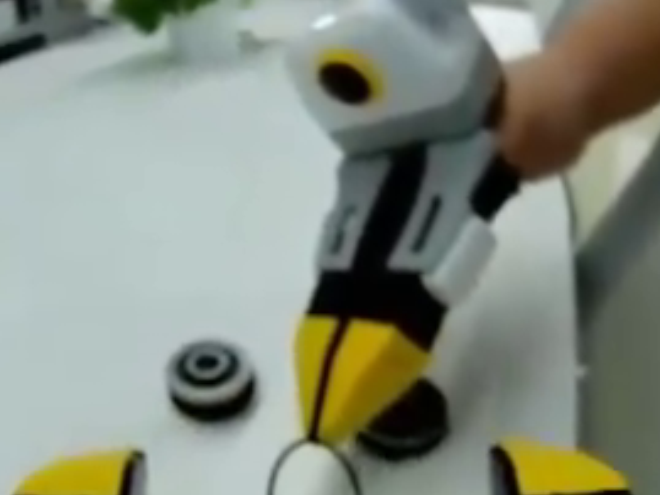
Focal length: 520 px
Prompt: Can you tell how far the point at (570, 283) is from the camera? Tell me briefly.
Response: About 32.8cm.

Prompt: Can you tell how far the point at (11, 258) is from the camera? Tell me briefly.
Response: About 34.6cm.

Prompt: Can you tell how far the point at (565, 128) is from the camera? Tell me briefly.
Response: About 23.4cm.

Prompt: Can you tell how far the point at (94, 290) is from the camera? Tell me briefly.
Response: About 31.8cm.

